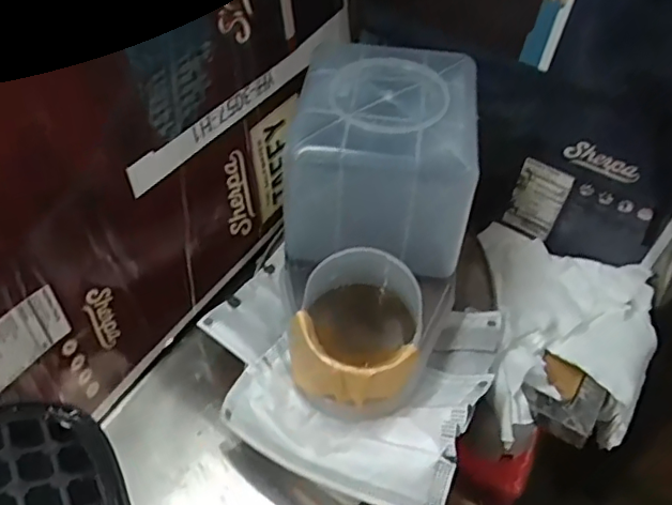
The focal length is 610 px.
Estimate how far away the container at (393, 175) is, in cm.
47.4
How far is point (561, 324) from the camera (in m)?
0.503
